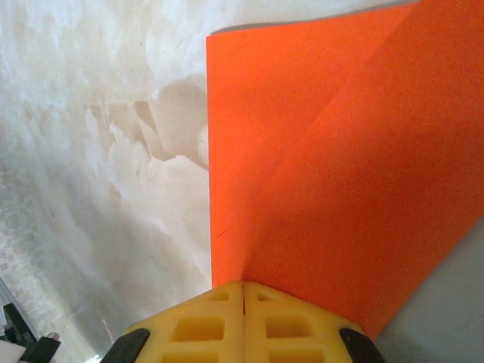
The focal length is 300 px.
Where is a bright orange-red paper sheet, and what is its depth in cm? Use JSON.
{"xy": [346, 119], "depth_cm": 6.0}
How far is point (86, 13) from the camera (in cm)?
11.8
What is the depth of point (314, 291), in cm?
7.5
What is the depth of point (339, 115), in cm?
6.1
